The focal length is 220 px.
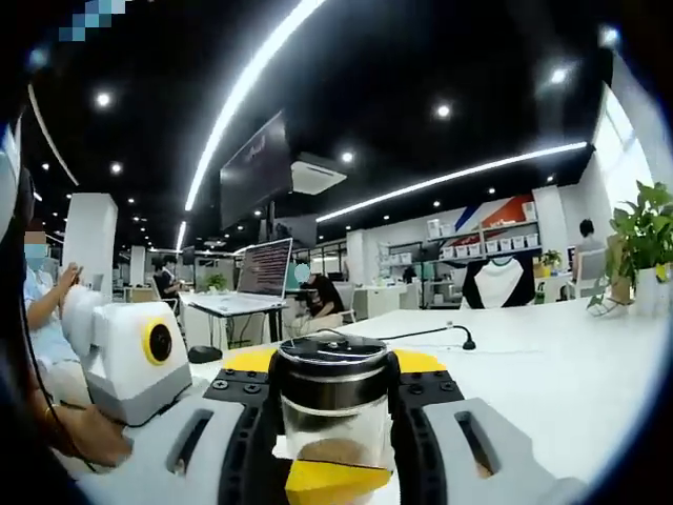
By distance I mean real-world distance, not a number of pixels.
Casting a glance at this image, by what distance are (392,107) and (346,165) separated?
4.733 feet

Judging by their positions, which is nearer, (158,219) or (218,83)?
(218,83)

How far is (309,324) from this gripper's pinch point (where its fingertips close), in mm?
2057

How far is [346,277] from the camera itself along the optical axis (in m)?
5.85

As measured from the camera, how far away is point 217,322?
5.714ft

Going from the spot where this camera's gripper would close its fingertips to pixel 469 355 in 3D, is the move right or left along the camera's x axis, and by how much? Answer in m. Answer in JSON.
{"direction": "right", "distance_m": 0.304}

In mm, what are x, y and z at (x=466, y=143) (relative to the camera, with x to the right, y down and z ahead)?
(2145, -1769, 2838)

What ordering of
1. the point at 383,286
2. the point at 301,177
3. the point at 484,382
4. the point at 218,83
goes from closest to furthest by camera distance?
the point at 484,382
the point at 218,83
the point at 301,177
the point at 383,286

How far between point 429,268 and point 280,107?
11.570 feet

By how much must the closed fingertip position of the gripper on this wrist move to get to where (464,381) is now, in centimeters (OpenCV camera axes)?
(21.9, 17.5, 16.8)

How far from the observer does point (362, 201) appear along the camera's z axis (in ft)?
15.62

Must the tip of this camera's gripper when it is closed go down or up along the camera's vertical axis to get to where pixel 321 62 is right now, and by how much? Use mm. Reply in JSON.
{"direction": "up", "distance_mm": 1894}

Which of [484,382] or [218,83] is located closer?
[484,382]

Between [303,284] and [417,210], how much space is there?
14.378ft

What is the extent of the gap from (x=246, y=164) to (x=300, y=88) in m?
1.72

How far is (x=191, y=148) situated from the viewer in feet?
8.29

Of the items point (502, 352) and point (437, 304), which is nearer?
point (502, 352)

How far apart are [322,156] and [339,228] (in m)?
2.92

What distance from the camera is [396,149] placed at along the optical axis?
3.19m

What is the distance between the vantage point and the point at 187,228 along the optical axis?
551.1cm

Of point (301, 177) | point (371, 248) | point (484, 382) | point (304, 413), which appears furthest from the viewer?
point (371, 248)

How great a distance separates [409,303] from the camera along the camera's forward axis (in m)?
3.99

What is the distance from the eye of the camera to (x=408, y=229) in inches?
225.64

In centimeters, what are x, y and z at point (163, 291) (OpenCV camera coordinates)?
(-257.6, 60.0, 257.1)

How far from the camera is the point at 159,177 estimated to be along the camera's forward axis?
2979 millimetres

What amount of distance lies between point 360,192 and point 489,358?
461.8 centimetres

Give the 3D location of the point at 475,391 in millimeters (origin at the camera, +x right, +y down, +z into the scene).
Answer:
(228, 226, 250)
